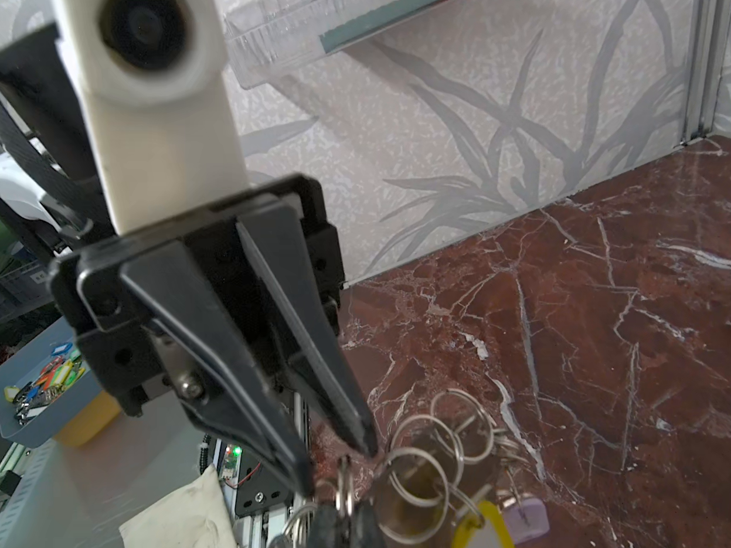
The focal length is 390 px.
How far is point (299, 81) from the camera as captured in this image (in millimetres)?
607

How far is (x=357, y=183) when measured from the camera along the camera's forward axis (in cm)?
70.0

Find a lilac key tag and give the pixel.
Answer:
(524,520)

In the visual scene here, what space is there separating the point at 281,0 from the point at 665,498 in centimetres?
66.1

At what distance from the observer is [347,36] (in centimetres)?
49.6

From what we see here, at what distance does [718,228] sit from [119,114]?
25.56 inches

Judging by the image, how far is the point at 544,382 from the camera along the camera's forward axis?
17.34 inches

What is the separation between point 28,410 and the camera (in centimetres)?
58.9

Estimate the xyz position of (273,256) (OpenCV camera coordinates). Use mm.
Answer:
(-30, -5, 124)

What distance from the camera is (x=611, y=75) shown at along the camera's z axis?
26.47 inches

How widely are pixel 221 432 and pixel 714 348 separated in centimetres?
48.3

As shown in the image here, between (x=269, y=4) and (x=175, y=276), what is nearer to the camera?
(x=175, y=276)

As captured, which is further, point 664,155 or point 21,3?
point 664,155

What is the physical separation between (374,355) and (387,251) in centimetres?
27.0

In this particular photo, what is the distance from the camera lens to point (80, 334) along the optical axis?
0.129 m

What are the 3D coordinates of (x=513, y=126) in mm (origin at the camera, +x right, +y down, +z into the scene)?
(244, -229, 690)

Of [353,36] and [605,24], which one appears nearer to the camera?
[353,36]

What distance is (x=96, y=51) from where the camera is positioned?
0.096 meters
